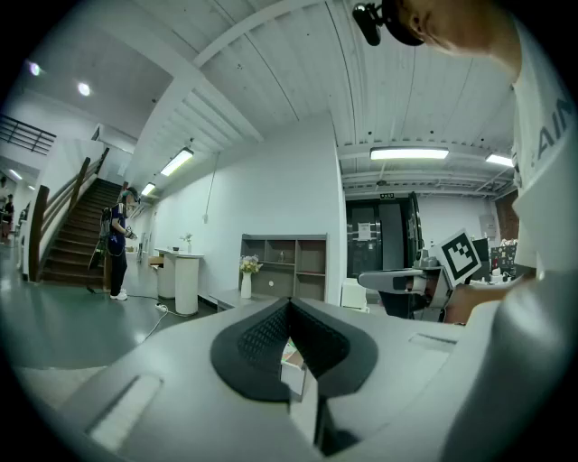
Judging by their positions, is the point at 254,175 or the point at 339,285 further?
the point at 254,175

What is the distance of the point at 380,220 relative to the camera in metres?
3.293

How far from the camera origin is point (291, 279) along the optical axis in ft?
4.023

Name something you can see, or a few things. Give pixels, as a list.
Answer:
- person (117, 244)

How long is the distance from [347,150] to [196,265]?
2761 mm

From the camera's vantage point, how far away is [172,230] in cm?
252.3

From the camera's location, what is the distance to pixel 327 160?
1275 millimetres

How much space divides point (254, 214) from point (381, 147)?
5.961ft

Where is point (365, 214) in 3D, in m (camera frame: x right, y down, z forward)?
(2.139, -0.459, 3.472)

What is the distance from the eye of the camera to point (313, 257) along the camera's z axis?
3.841 feet

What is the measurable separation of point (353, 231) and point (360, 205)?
787 mm

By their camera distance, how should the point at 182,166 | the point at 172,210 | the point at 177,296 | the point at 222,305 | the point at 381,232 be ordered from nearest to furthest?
the point at 222,305 < the point at 177,296 < the point at 182,166 < the point at 172,210 < the point at 381,232

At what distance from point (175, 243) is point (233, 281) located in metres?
1.897

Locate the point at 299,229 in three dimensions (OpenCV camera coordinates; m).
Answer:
(0.108, -0.011, 1.282)

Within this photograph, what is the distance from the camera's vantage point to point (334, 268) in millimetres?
1089

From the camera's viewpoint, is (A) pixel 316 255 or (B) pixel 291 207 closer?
(A) pixel 316 255

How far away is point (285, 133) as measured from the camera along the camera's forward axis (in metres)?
1.586

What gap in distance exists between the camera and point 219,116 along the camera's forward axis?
56.49 inches
